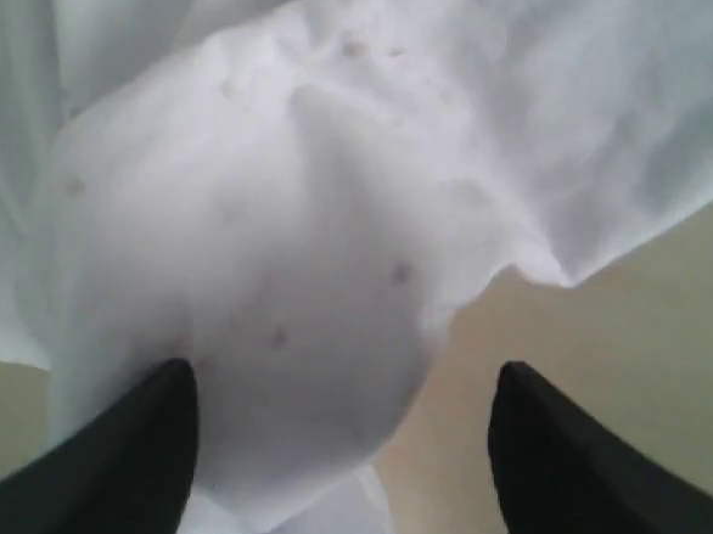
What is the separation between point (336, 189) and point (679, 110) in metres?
0.073

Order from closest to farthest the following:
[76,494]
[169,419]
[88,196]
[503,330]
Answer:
[76,494], [169,419], [88,196], [503,330]

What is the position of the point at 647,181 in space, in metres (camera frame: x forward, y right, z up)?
(0.130, 0.063, 0.018)

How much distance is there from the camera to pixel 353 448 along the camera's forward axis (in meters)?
0.125

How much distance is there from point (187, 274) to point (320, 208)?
3.0 centimetres

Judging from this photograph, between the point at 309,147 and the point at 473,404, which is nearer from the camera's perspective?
the point at 309,147

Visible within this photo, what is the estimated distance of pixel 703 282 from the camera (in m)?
0.128

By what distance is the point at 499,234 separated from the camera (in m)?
0.134

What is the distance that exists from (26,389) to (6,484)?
257mm

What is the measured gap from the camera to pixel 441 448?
17.1 centimetres

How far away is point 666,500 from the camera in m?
0.076

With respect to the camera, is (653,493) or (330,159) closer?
(653,493)

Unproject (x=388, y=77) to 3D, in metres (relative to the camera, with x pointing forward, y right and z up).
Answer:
(0.129, 0.007, 0.041)

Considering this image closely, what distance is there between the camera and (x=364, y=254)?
12.6 centimetres

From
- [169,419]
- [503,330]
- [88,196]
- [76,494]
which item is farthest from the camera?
[503,330]

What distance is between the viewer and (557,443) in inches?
3.53

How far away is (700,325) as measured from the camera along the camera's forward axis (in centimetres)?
13.0

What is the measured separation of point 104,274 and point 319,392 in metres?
0.048

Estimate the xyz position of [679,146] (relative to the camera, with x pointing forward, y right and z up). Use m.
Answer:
(0.126, 0.067, 0.025)

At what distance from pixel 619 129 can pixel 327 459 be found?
0.094 meters

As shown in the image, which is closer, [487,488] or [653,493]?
[653,493]

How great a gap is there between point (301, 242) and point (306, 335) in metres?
0.019

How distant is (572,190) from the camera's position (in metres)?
0.135
